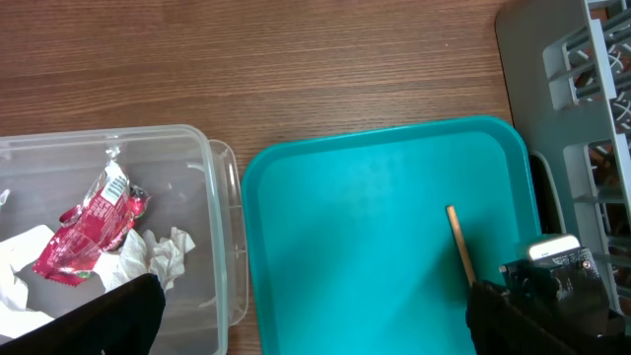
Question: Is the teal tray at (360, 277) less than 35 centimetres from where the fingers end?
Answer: Yes.

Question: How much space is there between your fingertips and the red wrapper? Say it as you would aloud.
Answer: Twenty-nine centimetres.

